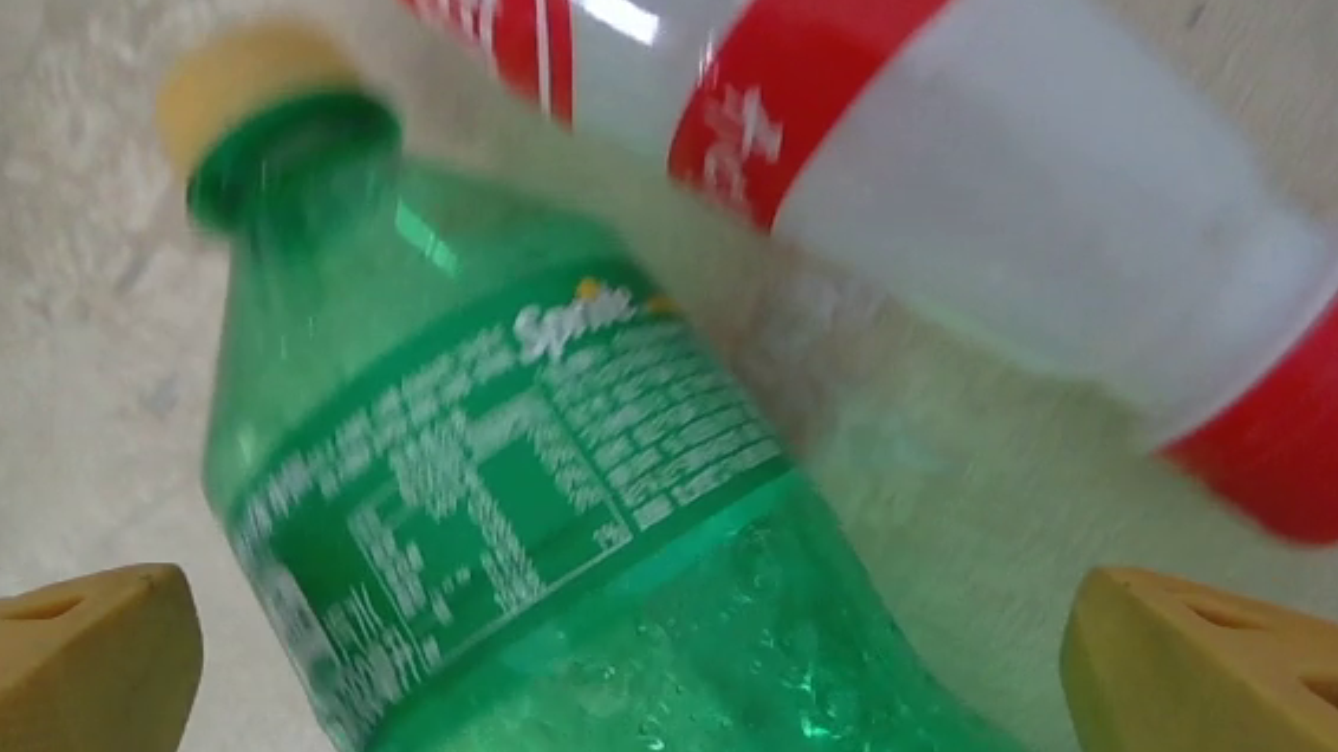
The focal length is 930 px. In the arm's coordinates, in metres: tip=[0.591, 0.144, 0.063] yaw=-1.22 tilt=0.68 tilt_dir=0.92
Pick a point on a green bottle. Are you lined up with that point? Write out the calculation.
Green bottle: at (582, 540)
Going straight down, the gripper lands at: (630, 609)
Gap right in the image ≈ 0.001 m
Gap up in the image ≈ 0.009 m
Image right, in the arm's axes = (cos(yaw), sin(yaw)) = (cos(-1.22), sin(-1.22)) = (0.344, -0.939)
Image up, in the arm's axes = (-sin(yaw), cos(yaw)) = (0.939, 0.344)
Move = gap right × image right + gap up × image up = 0.001 × (0.344, -0.939) + 0.009 × (0.939, 0.344) = (0.009, 0.002) m
New position = tip + move = (0.591, 0.144) + (0.009, 0.002) = (0.600, 0.146) m
Length of the move = √(0.009² + 0.002²) = 0.009 m
Lined up (within 0.02 m)? 0.009 < 0.02, so yes
